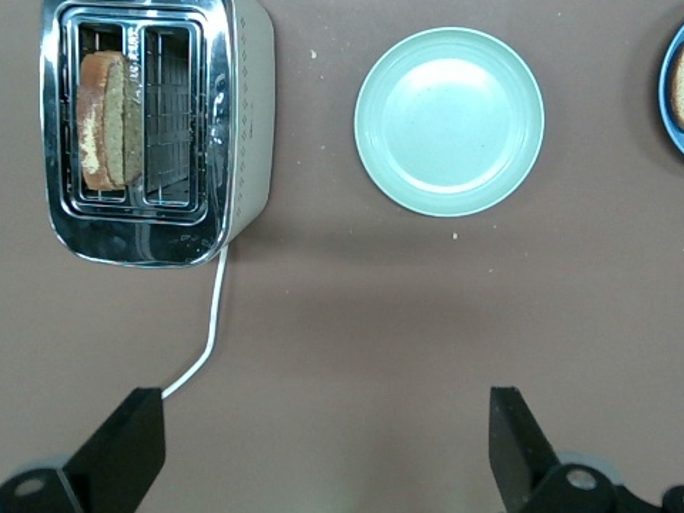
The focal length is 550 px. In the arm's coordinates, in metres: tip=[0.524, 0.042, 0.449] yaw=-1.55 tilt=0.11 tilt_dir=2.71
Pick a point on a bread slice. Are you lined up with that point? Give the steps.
Bread slice: at (110, 148)
Going straight down, the gripper lands at: (374, 171)
Offset right in the image ~ -0.186 m
Offset up in the image ~ 0.050 m
Image right, in the arm's axes = (cos(yaw), sin(yaw)) = (cos(-1.55), sin(-1.55)) = (0.021, -1.000)
Image up, in the arm's axes = (-sin(yaw), cos(yaw)) = (1.000, 0.021)
Move = offset right * image right + offset up * image up = -0.186 * (0.021, -1.000) + 0.050 * (1.000, 0.021) = (0.046, 0.187) m
Target = tip + move = (0.524, 0.042) + (0.046, 0.187) = (0.570, 0.229) m
Length of the move = sqrt(0.046**2 + 0.187**2) = 0.193 m
Lined up (within 0.02 m)? 0.193 >= 0.02, so no
